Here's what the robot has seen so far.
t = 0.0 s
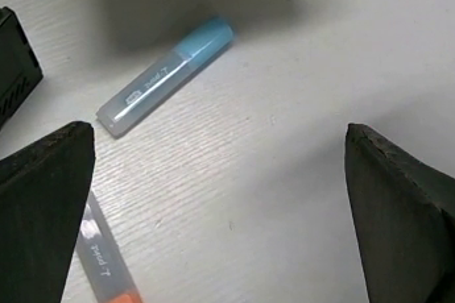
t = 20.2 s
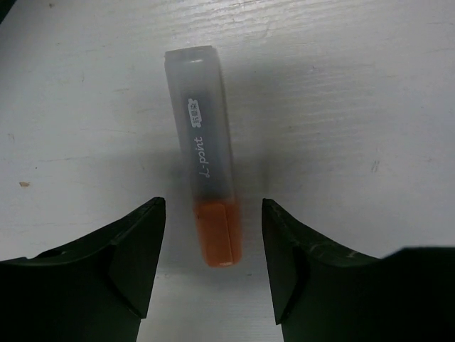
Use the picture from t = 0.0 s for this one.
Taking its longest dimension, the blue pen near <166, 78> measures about twelve centimetres.
